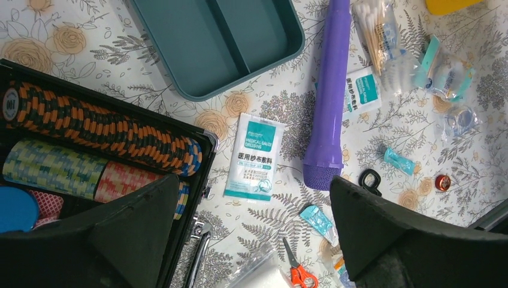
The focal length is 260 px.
The width across the gauze sachet at (258, 142) works out to 5.6 centimetres.
The object referred to as the gauze sachet at (258, 142) is roughly 10.0 centimetres long.
The vector from the purple torch at (323, 165) to the tray at (223, 40) has a length of 18.1 centimetres.
